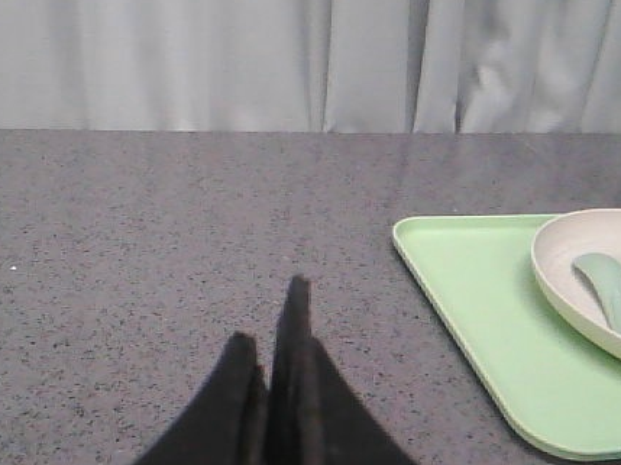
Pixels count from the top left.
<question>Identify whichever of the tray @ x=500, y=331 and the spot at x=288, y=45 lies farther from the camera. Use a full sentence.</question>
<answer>Looking at the tray @ x=500, y=331 and the spot at x=288, y=45, the one further back is the spot at x=288, y=45.</answer>
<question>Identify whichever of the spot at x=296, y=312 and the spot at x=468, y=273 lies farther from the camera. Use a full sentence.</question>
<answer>Looking at the spot at x=296, y=312 and the spot at x=468, y=273, the one further back is the spot at x=468, y=273.</answer>
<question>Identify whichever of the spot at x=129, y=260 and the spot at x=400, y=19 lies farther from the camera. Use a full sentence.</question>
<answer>Looking at the spot at x=129, y=260 and the spot at x=400, y=19, the one further back is the spot at x=400, y=19.</answer>
